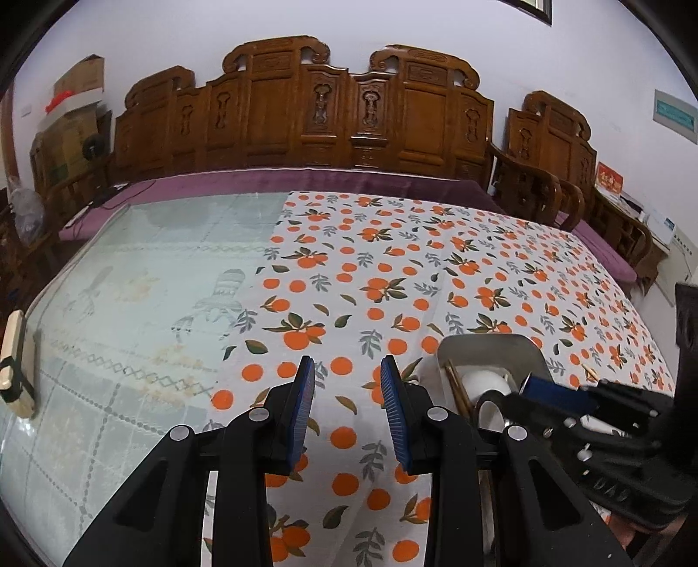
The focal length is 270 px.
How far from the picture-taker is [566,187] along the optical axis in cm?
65.0

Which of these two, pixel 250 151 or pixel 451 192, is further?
pixel 250 151

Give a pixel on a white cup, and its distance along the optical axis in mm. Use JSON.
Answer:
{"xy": [482, 382], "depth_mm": 225}

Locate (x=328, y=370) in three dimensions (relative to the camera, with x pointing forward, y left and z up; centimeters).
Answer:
(25.5, 2.0, -7.2)

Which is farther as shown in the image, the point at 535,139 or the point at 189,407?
the point at 535,139

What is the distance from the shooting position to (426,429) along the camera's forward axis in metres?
0.075

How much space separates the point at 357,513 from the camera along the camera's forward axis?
15.7 cm

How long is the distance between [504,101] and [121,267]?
1.612m

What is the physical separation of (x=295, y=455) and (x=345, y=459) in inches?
5.80

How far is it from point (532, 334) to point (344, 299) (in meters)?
0.262

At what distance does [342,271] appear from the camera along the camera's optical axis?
36.9 cm

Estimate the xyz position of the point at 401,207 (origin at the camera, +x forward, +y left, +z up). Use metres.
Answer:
(0.545, -0.112, 0.190)

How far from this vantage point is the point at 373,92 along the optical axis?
3.074 feet

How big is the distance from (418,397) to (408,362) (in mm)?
180

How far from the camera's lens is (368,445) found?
7.95 inches

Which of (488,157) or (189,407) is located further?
(488,157)

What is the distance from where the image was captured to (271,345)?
27.0 cm

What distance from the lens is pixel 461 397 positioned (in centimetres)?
22.5

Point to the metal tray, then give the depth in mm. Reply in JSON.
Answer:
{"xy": [530, 349], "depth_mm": 225}
